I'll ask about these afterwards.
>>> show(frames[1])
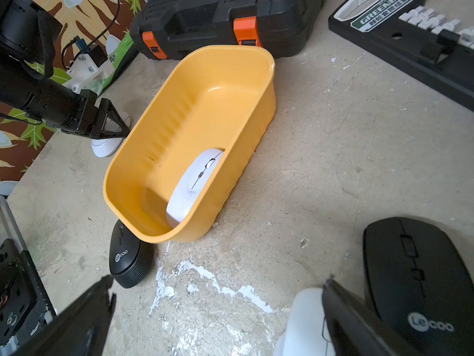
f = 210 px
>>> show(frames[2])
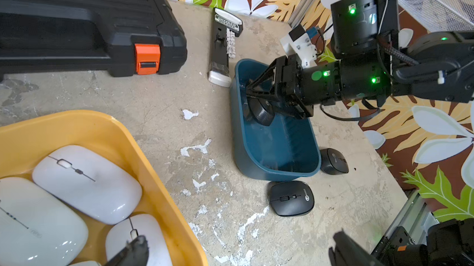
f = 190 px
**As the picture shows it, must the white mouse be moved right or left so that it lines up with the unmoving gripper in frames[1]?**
Right.

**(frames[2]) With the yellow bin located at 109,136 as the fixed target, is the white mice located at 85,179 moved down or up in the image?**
Up.

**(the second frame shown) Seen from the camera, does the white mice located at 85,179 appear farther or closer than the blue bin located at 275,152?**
Closer.

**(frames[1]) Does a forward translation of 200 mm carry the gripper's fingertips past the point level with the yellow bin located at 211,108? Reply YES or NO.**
NO.

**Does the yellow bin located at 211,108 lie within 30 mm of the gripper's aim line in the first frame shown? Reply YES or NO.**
YES.

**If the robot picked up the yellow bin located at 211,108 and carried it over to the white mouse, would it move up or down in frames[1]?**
Down.

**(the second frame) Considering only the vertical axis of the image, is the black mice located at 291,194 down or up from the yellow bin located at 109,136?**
Down.

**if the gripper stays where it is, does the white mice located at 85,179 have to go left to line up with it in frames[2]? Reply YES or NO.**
NO.

